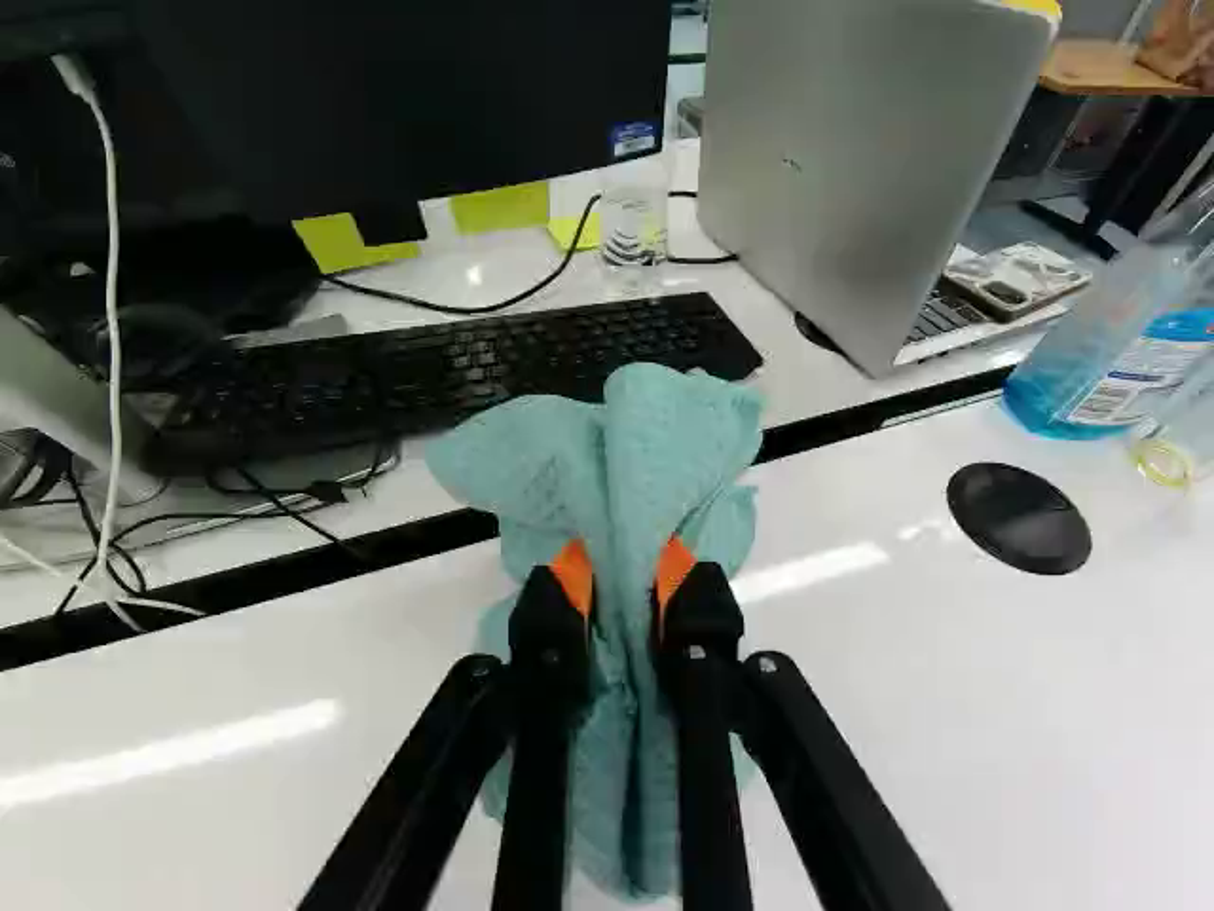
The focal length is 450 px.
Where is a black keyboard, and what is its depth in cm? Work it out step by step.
Pixel: (300, 397)
Opposite edges: (167, 419), (732, 324)
Span in pixels = sqrt((732 - 167)^2 + (419 - 324)^2) = 573 px
Actual span: about 43.0 cm
Distance from the camera = focal length * actual span / span in pixels = 450 * 43.0 / 573 = 33.8 cm
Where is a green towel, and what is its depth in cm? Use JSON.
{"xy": [634, 469], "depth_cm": 14.2}
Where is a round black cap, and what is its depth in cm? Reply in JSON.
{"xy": [1017, 517], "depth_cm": 30.6}
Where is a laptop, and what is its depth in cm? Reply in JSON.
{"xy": [862, 118], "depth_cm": 30.4}
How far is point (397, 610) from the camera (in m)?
0.272
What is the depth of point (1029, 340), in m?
0.417
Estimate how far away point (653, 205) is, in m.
0.398
